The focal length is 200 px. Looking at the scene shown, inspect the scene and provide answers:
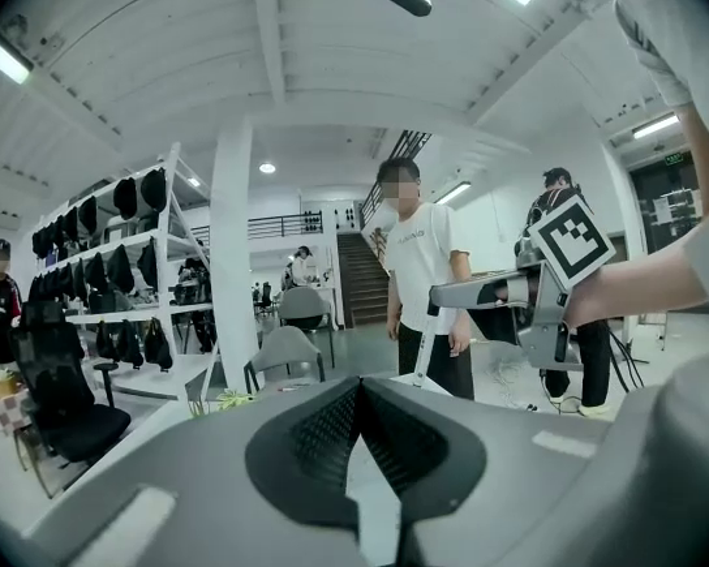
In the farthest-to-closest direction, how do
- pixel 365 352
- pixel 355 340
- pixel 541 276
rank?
pixel 355 340
pixel 365 352
pixel 541 276

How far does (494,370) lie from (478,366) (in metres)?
0.168

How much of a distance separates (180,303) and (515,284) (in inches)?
66.20

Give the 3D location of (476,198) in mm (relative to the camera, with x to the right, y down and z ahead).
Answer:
(2240, -1573, 3127)

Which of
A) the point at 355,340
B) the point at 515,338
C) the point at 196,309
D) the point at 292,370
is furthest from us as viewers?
the point at 355,340

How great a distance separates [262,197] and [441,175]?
550.0cm

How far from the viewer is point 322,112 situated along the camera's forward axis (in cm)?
138.9

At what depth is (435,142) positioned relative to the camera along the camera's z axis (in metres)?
2.234

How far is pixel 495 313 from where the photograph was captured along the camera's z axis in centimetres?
20.1

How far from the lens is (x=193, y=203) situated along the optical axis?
1.273m

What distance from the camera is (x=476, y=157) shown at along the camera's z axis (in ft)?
7.941

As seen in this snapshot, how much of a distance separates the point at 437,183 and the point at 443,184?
11.16 inches

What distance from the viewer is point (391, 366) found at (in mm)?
1725

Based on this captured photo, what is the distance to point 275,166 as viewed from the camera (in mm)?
5375

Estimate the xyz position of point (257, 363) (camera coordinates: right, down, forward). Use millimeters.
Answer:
(-651, 531, 1190)

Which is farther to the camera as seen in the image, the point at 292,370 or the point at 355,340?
the point at 355,340

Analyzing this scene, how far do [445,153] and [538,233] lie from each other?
3.007 metres

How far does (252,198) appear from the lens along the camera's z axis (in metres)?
5.822

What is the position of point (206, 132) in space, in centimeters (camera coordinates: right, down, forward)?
(-135.3, -138.4, 128.7)

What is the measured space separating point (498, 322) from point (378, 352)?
6.690 feet

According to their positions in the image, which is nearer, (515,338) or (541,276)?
(541,276)

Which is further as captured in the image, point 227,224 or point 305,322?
point 305,322

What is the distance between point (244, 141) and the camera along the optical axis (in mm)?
1314
